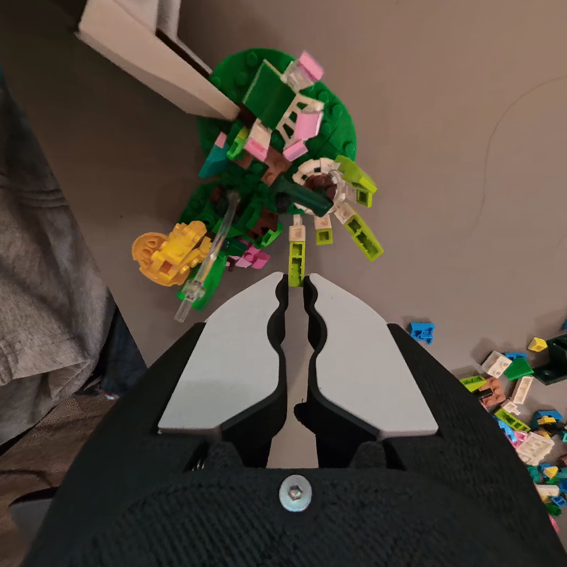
Operator: Depth of the grey table at (474, 63) from the viewer?
(A) 0.298 m (B) 0.154 m (C) 0.041 m (D) 0.080 m
Robot: B
Operator: the camera and pixel (269, 19) more than 0.3 m apart?
(A) Yes (B) No
Robot: B
Operator: What is the true 3D distance from pixel (360, 21) to the grey table at (474, 63)?
(A) 0.065 m (B) 0.138 m
Robot: A
Operator: What distance is there between pixel (14, 541) and pixel (194, 264)?
(A) 3.042 m (B) 1.939 m
Robot: B
Operator: I'd like to know which is nearer the camera: pixel (234, 197) or pixel (360, 21).
(A) pixel (234, 197) (B) pixel (360, 21)
Robot: A
Operator: Pixel (194, 264) — depth?
(A) 0.191 m (B) 0.130 m
Robot: B
Operator: Where along the depth axis is pixel (14, 541), counting from the camera?
(A) 0.685 m (B) 1.256 m (C) 0.204 m (D) 0.374 m
Robot: B
Operator: distance pixel (134, 128) and pixel (130, 117)
Robot: 0.006 m.
